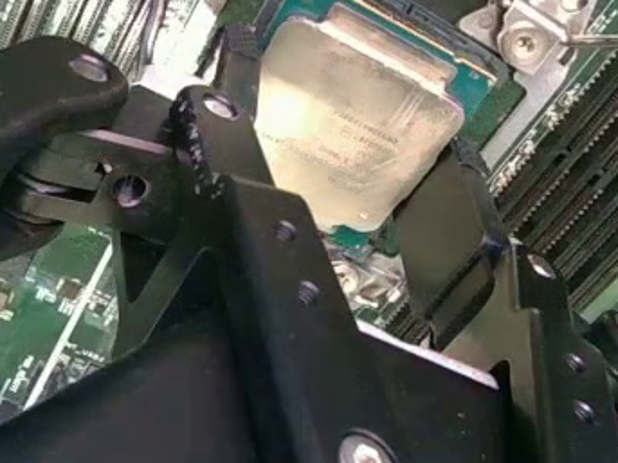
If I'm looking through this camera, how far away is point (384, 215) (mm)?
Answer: 158 mm.
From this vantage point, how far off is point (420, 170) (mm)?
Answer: 150 mm.
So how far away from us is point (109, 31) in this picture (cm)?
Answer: 14.7 cm.
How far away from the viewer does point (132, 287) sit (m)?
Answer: 0.105 m.
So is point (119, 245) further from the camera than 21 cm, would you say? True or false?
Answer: False.
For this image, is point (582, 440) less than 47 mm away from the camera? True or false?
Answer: False.
